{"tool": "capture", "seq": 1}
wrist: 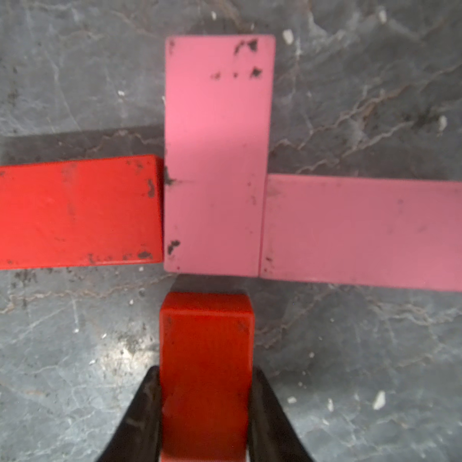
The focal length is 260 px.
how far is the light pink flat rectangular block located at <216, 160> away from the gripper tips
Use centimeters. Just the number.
7.3
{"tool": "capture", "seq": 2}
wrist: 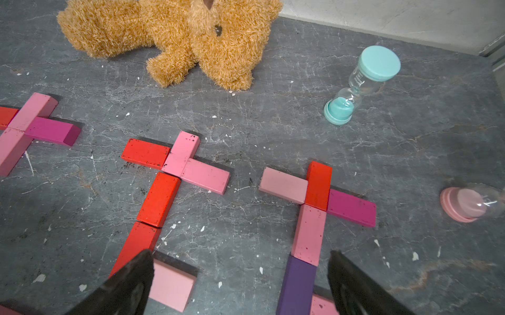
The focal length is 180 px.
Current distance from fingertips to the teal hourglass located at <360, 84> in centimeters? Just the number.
23.7
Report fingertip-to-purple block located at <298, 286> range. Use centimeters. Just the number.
14.3
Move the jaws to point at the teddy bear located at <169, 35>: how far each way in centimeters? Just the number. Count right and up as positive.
(-11.8, 12.4)
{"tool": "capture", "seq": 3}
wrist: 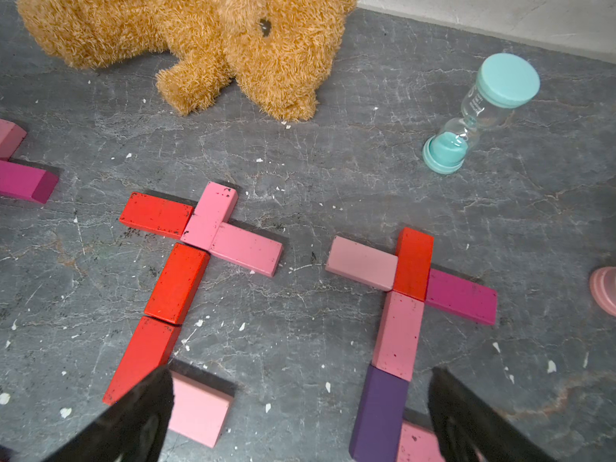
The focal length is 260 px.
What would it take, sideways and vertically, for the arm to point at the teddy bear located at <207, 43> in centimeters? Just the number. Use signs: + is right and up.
(-10.2, 13.0)
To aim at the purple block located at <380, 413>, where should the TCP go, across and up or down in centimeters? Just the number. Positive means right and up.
(5.7, -11.4)
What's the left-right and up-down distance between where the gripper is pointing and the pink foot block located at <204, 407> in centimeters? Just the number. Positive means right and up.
(-7.5, -10.7)
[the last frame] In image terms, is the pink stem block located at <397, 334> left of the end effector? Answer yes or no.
No.
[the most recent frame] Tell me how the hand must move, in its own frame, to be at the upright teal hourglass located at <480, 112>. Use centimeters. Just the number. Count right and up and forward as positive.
(14.5, 7.4, 17.3)
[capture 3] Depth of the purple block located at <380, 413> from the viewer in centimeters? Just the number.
19.5
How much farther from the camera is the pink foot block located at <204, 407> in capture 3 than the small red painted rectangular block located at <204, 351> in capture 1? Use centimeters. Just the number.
11.1
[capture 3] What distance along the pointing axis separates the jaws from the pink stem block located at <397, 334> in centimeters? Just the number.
9.4
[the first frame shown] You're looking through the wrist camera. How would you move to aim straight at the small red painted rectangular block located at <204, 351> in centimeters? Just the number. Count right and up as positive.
(-0.1, 2.0)
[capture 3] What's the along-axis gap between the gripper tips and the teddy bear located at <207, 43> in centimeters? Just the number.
25.5
